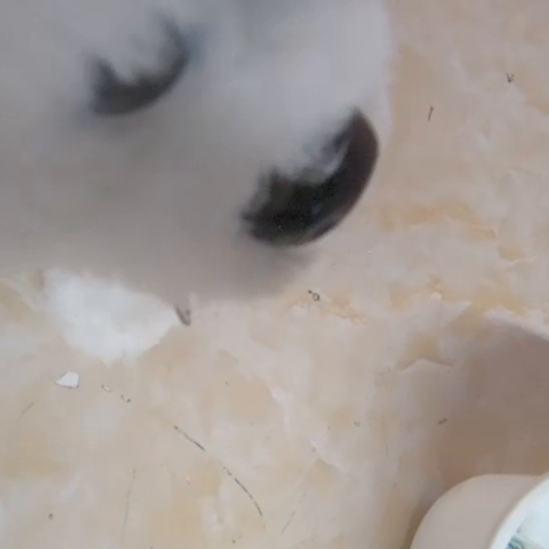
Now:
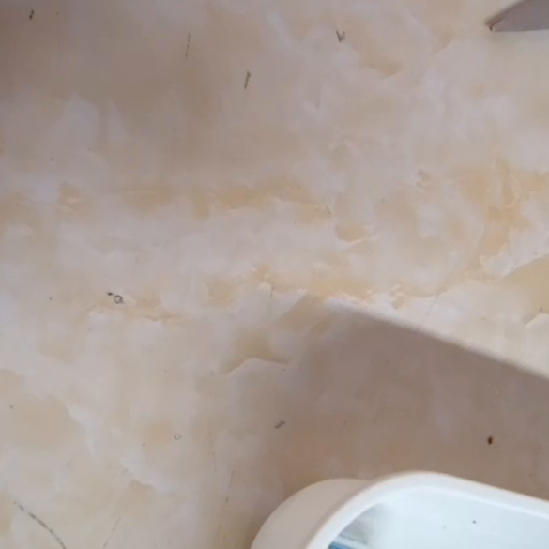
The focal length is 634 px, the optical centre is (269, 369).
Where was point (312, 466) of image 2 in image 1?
[469, 462]
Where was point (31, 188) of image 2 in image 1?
hidden
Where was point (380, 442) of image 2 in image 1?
[528, 446]
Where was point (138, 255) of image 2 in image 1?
[334, 260]
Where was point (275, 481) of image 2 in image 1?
[437, 473]
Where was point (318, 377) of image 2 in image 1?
[478, 381]
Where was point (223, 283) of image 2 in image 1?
[402, 290]
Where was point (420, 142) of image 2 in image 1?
out of view
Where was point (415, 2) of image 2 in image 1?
out of view
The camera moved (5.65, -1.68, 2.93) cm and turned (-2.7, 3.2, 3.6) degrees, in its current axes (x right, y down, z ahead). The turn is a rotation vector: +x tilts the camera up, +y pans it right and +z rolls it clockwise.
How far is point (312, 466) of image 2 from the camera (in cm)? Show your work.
In image 1: (469, 462)
Lens distortion: small, but non-square pixels can throw off triangulation
Estimated depth ≈ 25.4 cm
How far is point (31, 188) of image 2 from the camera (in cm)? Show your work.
In image 1: hidden, so can't triangulate
Estimated depth ≈ 21.5 cm
